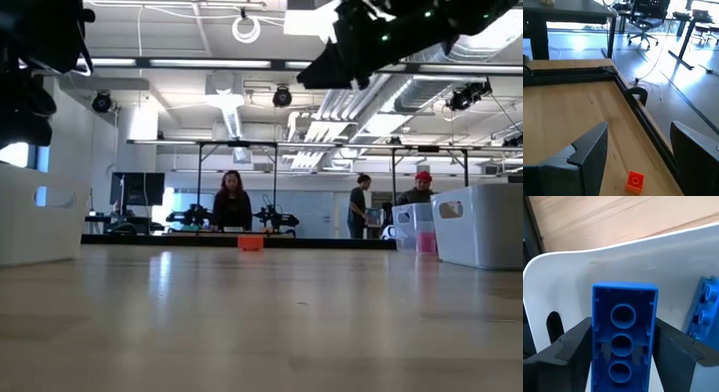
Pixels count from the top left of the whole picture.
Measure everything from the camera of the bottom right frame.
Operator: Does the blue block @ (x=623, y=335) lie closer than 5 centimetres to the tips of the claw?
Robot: yes
